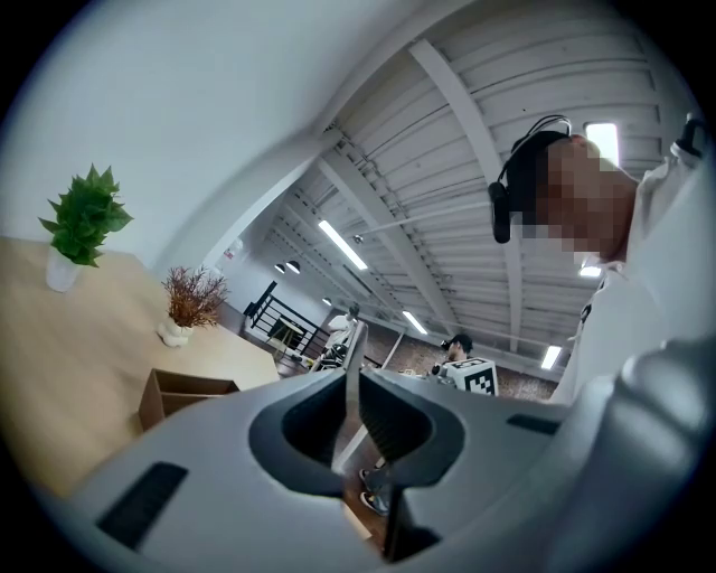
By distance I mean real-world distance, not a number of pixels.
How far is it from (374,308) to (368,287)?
2.813ft

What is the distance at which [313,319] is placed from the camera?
479.0cm

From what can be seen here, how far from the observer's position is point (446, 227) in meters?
2.095

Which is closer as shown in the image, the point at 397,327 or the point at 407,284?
the point at 407,284

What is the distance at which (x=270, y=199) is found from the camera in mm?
1642

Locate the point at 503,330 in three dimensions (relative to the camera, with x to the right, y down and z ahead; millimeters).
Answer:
(3415, 1035, 3122)

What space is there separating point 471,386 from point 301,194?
397.8 centimetres

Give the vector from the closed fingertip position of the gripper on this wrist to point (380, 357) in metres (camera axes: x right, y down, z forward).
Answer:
(0.725, 2.091, 4.699)

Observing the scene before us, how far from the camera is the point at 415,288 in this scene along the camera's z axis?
399.0 cm

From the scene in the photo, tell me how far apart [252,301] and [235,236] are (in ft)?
10.795

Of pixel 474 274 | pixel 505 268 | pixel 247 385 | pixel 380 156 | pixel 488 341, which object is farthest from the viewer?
pixel 488 341

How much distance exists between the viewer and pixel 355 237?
8.522ft

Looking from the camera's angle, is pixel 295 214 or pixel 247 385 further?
pixel 295 214

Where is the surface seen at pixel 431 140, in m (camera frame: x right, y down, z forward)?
(0.733, -1.430, 1.273)

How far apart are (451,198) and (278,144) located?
191.4cm

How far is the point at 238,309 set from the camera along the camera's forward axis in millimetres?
4073

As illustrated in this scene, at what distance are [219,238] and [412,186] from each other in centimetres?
213.9

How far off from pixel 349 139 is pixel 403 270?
2695 mm

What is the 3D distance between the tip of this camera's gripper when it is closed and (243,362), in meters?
0.793

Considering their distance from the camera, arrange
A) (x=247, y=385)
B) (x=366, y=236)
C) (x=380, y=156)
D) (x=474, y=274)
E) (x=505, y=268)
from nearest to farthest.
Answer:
(x=247, y=385) → (x=380, y=156) → (x=505, y=268) → (x=474, y=274) → (x=366, y=236)

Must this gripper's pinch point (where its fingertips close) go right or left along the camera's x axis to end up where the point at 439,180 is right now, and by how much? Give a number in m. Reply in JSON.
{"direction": "right", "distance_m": 0.919}

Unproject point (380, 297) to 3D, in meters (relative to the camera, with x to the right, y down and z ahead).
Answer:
(0.685, 0.309, 4.679)

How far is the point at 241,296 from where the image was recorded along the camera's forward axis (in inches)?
161.59

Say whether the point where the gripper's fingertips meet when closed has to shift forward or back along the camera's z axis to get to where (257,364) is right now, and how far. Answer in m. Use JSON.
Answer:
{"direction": "forward", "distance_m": 0.612}

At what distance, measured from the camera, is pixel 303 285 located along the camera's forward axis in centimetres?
467.1

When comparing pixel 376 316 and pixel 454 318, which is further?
pixel 376 316

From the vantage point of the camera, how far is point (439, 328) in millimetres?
4409
